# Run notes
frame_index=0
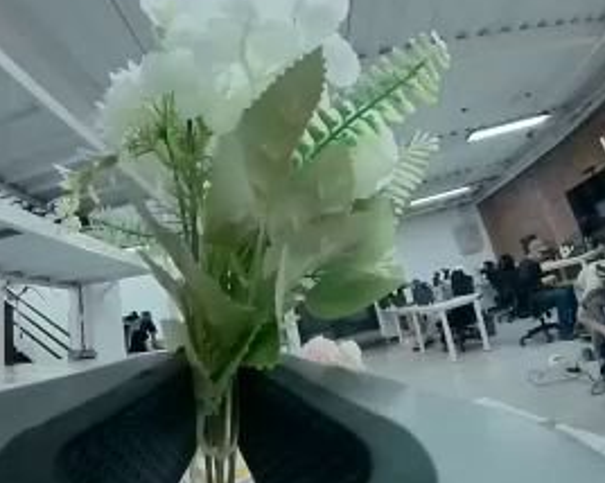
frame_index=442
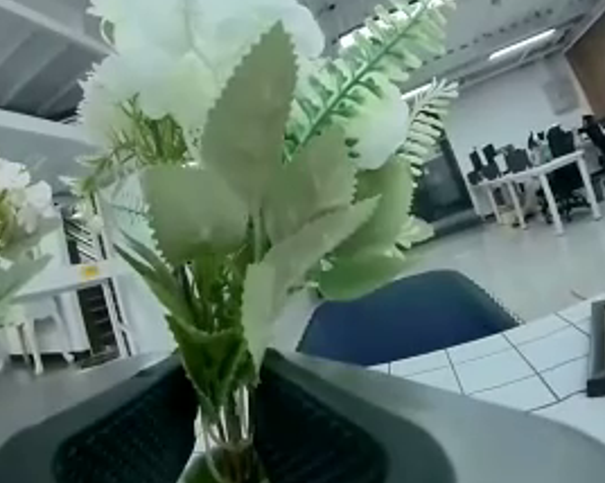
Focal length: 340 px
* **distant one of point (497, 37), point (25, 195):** Point (497, 37).
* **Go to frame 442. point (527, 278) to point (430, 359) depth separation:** 247.0 cm.
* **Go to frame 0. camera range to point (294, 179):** 9.4 cm.
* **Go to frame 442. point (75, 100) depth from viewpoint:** 129.7 cm.
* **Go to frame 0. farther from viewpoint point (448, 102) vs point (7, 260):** Point (448, 102).
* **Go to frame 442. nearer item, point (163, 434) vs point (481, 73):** Point (163, 434).
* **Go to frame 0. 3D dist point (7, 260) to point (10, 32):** 134.0 cm.
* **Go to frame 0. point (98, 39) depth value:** 169.7 cm.
